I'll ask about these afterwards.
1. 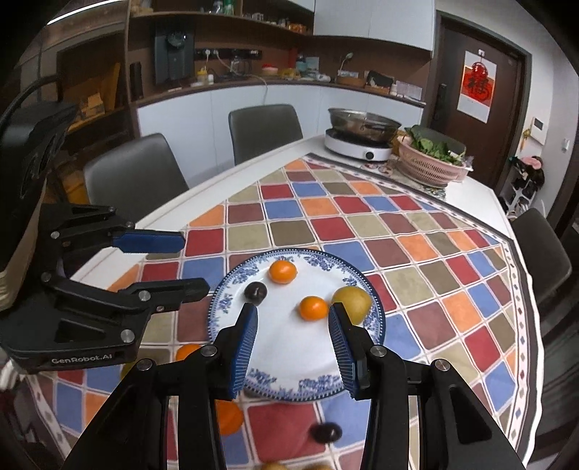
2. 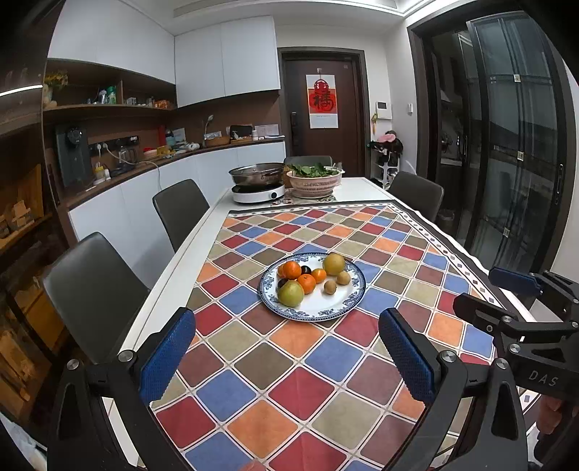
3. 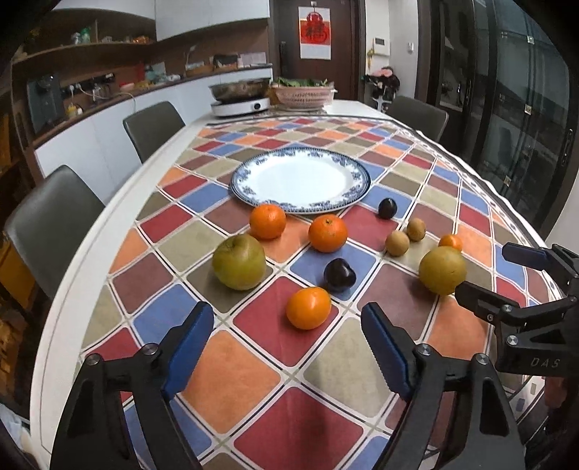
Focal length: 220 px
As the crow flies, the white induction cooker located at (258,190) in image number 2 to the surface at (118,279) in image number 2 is 692 mm.
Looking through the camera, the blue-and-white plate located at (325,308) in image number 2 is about 392 mm away.
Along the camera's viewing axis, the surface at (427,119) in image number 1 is 1416 mm out.
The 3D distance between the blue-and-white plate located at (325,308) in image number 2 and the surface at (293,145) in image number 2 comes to 2325 mm.
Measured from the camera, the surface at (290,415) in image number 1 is 180 mm away.
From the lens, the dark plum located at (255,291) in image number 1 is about 265 mm away.
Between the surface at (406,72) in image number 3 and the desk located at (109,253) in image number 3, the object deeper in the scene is the surface at (406,72) in image number 3.
